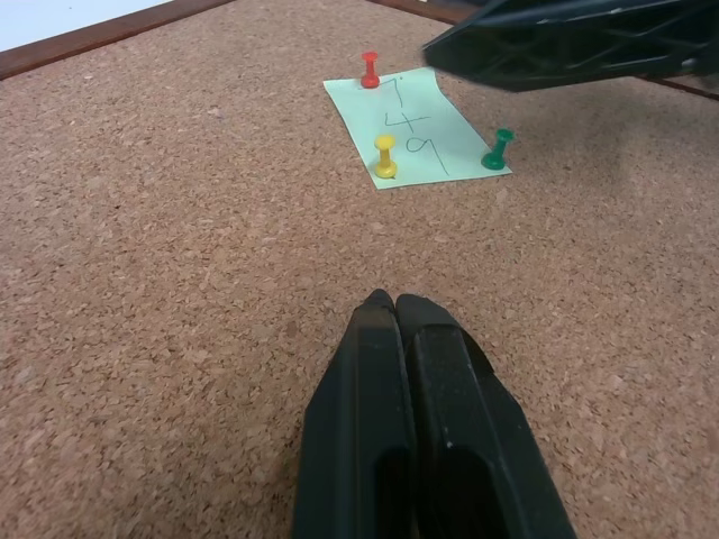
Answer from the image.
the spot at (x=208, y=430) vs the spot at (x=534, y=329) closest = the spot at (x=208, y=430)
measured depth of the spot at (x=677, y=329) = 116 mm
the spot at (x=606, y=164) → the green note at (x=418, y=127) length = 73 mm
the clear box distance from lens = not visible
